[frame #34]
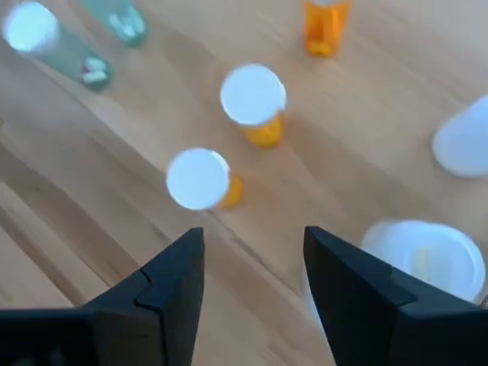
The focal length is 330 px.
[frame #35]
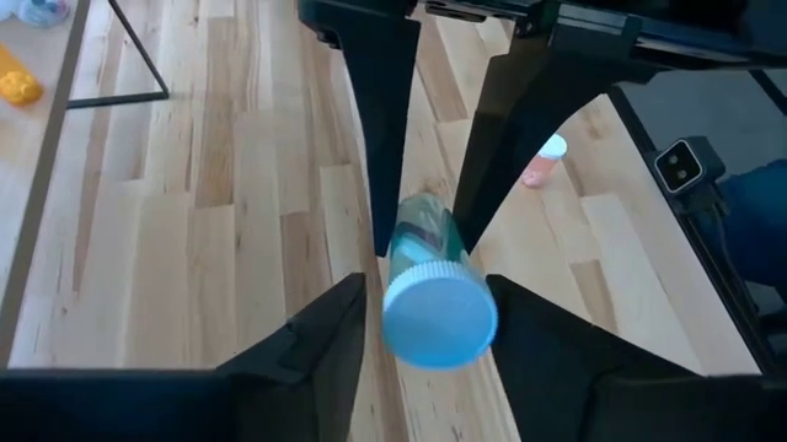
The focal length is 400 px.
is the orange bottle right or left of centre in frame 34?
Right.
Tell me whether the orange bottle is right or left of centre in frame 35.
Left.
